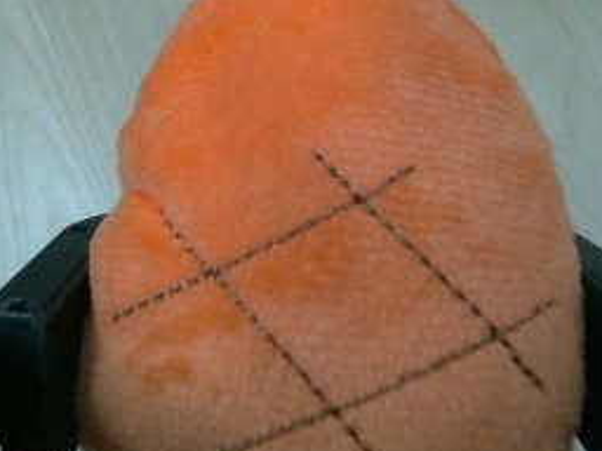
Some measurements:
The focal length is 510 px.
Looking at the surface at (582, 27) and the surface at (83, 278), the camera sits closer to the surface at (83, 278).
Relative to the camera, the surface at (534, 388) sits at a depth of 6.1 cm.
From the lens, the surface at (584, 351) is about 7.3 cm away.
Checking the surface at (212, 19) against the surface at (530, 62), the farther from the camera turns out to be the surface at (530, 62).
